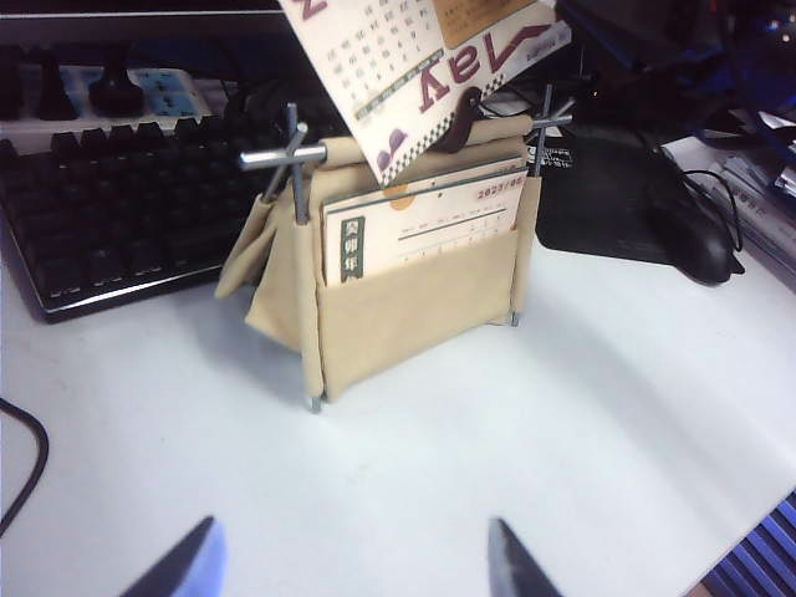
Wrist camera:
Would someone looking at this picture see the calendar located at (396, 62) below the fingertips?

no

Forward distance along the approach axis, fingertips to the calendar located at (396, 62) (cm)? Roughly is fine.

22

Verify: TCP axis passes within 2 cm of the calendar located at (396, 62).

no

